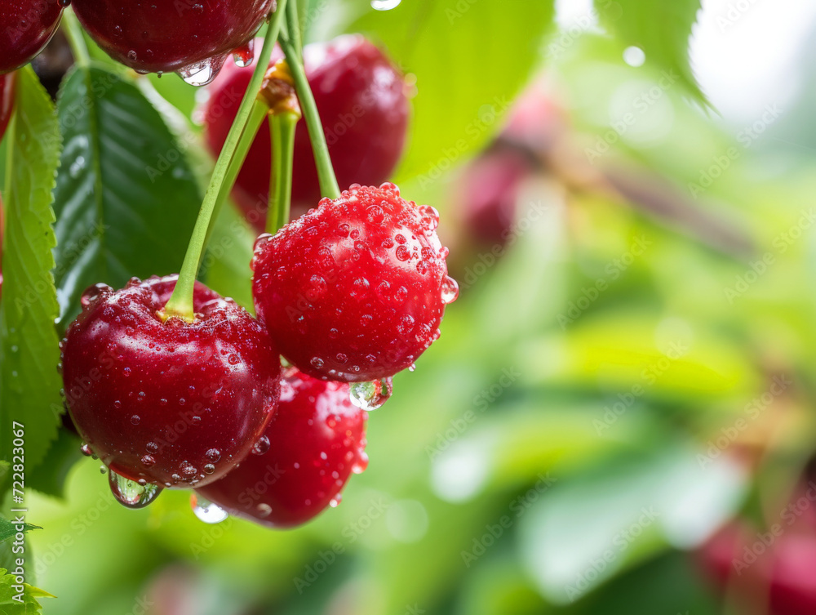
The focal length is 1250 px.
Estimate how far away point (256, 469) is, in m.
0.151
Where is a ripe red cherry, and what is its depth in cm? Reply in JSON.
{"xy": [168, 384], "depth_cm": 12.5}
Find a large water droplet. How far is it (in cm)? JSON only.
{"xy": [131, 491], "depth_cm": 13.7}
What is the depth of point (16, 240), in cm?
13.9
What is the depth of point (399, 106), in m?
0.176
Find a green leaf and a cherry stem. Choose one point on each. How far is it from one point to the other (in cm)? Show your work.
Green leaf: pixel (116, 189), depth: about 16.0 cm
Cherry stem: pixel (312, 118), depth: about 13.7 cm
Gap across the image: about 2.7 cm
Depth gap = 16.0 - 13.7 = 2.3 cm
Straight-line distance = sqrt(gap across the image^2 + depth gap^2) = sqrt(2.7^2 + 2.3^2) = 3.5 cm
